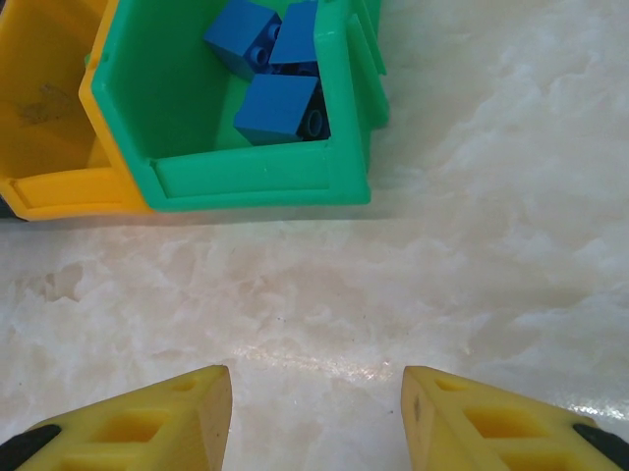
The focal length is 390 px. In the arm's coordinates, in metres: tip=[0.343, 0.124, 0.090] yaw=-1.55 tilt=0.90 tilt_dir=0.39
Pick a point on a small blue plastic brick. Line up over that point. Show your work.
Small blue plastic brick: at (241, 36)
Spot straight below the gripper: (396, 385)
Offset right in the picture ≈ -0.061 m
Offset up in the picture ≈ 0.183 m
Picture right, in the arm's axes = (cos(yaw), sin(yaw)) = (cos(-1.55), sin(-1.55)) = (0.021, -1.000)
Picture up, in the arm's axes = (-sin(yaw), cos(yaw)) = (1.000, 0.021)
Move = offset right × picture right + offset up × picture up = -0.061 × (0.021, -1.000) + 0.183 × (1.000, 0.021) = (0.182, 0.065) m
New position = tip + move = (0.343, 0.124) + (0.182, 0.065) = (0.525, 0.189) m
Length of the move = √(0.182² + 0.065²) = 0.193 m
Lined up before the move (within 0.02 m)? 0.193 ≥ 0.02, so no
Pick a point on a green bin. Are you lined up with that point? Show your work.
Green bin: at (169, 98)
Spot straight below the gripper: (396, 385)
Offset right in the picture ≈ -0.097 m
Offset up in the picture ≈ 0.145 m
Picture right, in the arm's axes = (cos(yaw), sin(yaw)) = (cos(-1.55), sin(-1.55)) = (0.021, -1.000)
Picture up, in the arm's axes = (-sin(yaw), cos(yaw)) = (1.000, 0.021)
Move = offset right × picture right + offset up × picture up = -0.097 × (0.021, -1.000) + 0.145 × (1.000, 0.021) = (0.143, 0.100) m
New position = tip + move = (0.343, 0.124) + (0.143, 0.100) = (0.486, 0.224) m
Length of the move = √(0.143² + 0.100²) = 0.174 m
Lined up (within 0.02 m)? 0.174 ≥ 0.02, so no
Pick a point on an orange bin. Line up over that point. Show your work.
Orange bin: at (35, 44)
Spot straight below the gripper: (396, 385)
Offset right in the picture ≈ -0.210 m
Offset up in the picture ≈ 0.217 m
Picture right, in the arm's axes = (cos(yaw), sin(yaw)) = (cos(-1.55), sin(-1.55)) = (0.021, -1.000)
Picture up, in the arm's axes = (-sin(yaw), cos(yaw)) = (1.000, 0.021)
Move = offset right × picture right + offset up × picture up = -0.210 × (0.021, -1.000) + 0.217 × (1.000, 0.021) = (0.213, 0.215) m
New position = tip + move = (0.343, 0.124) + (0.213, 0.215) = (0.556, 0.339) m
Length of the move = √(0.213² + 0.215²) = 0.303 m
Lined up before the move (within 0.02 m)? 0.303 ≥ 0.02, so no
